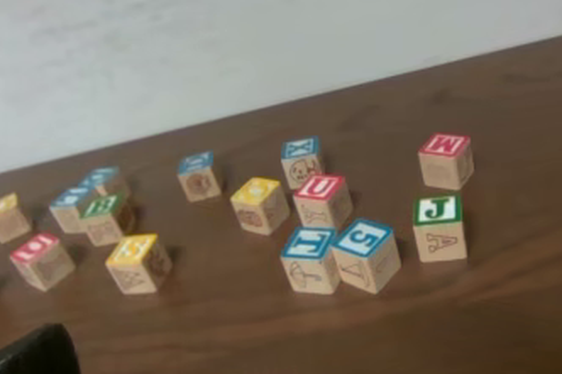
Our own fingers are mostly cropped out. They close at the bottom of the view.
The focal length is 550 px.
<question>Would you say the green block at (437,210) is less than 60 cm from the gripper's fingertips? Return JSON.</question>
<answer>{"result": true}</answer>
